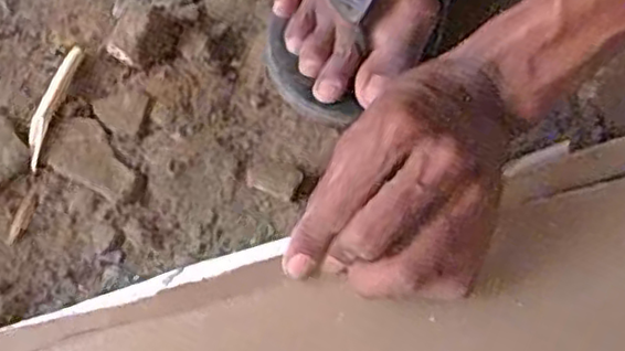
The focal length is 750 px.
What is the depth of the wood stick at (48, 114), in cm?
44.3
